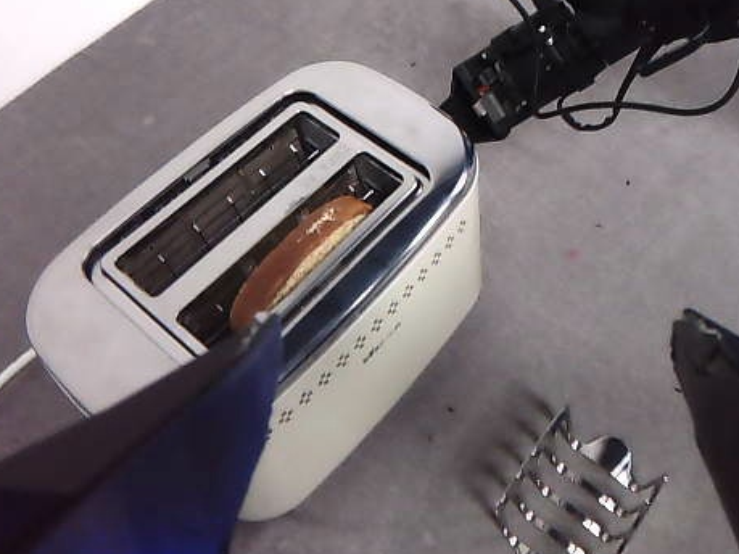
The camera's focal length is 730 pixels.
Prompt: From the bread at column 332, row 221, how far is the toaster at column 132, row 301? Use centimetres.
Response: ~11.0 cm

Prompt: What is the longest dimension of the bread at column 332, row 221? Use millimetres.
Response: ~95 mm

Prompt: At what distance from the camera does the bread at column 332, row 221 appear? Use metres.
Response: ~0.412 m

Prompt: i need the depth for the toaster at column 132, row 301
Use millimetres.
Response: ~386 mm

